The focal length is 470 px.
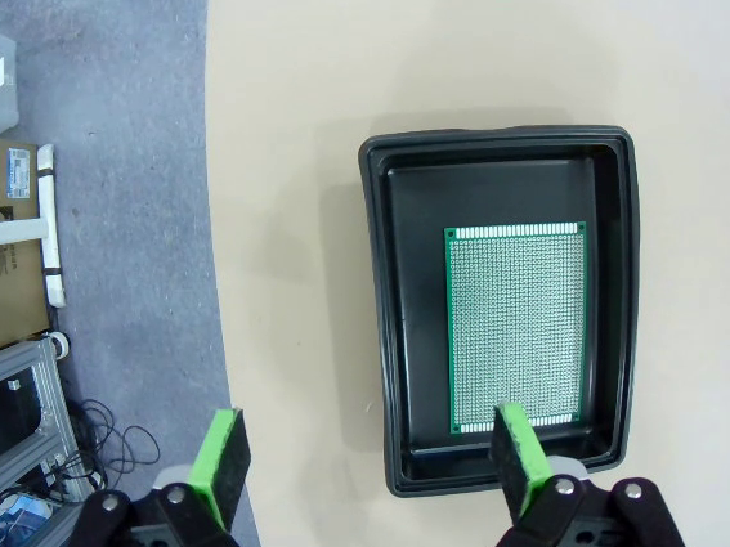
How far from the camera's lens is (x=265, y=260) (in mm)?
251

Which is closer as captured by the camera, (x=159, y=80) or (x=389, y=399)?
(x=389, y=399)

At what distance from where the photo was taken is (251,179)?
0.804ft

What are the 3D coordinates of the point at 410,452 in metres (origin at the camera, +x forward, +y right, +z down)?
(0.256, 0.026, 0.104)

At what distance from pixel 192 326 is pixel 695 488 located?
46.20 inches

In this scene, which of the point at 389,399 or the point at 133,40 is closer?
the point at 389,399

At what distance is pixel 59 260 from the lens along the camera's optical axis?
3.914 ft

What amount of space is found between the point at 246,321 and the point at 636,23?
0.961ft

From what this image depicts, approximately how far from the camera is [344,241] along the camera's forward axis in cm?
24.7

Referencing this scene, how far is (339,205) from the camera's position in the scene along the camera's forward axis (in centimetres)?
24.4

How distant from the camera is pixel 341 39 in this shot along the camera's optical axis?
23.0 cm

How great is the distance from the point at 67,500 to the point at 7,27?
5.330ft

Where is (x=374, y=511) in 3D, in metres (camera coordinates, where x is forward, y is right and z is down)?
(0.272, 0.005, 0.154)

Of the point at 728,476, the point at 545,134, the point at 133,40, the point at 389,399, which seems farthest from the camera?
the point at 133,40

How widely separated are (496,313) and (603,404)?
8.7 cm

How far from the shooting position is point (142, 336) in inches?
47.49

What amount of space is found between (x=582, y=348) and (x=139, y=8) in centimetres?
137.1

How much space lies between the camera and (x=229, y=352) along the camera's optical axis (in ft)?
0.855

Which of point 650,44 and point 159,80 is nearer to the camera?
point 650,44

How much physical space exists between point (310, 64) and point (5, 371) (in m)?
1.252

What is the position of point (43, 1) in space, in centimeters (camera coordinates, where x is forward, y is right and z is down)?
(106.3, -106.2, -89.2)

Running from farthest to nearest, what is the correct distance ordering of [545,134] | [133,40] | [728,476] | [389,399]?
[133,40], [728,476], [389,399], [545,134]

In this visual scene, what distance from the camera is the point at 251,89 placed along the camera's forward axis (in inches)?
9.35
